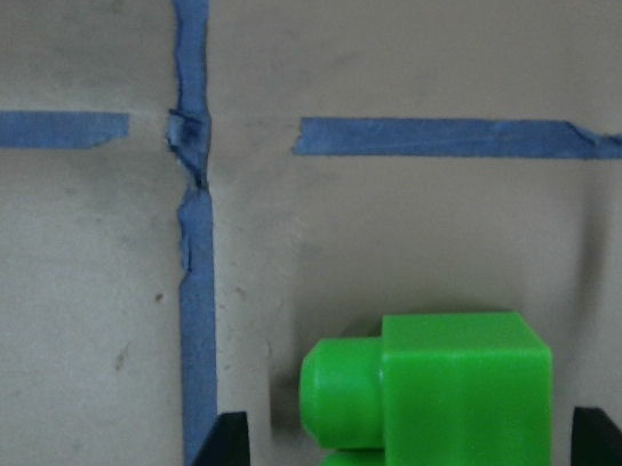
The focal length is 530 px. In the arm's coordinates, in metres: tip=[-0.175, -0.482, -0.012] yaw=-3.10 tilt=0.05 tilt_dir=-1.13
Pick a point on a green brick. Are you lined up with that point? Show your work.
Green brick: at (440, 408)
Spot straight below the gripper: (407, 421)
Offset right in the image: about 0.006 m
Offset up in the image: about 0.020 m
Image right, in the arm's axes = (cos(yaw), sin(yaw)) = (cos(-3.10), sin(-3.10)) = (-0.999, -0.042)
Image up, in the arm's axes = (-sin(yaw), cos(yaw)) = (0.042, -0.999)
Move = offset right * image right + offset up * image up = 0.006 * (-0.999, -0.042) + 0.020 * (0.042, -0.999) = (-0.005, -0.020) m
Goal = tip + move = (-0.175, -0.482) + (-0.005, -0.020) = (-0.180, -0.502) m
Distance to move = sqrt((-0.005)^2 + (-0.020)^2) = 0.021 m
Lined up (within 0.02 m)? 0.021 >= 0.02, so no
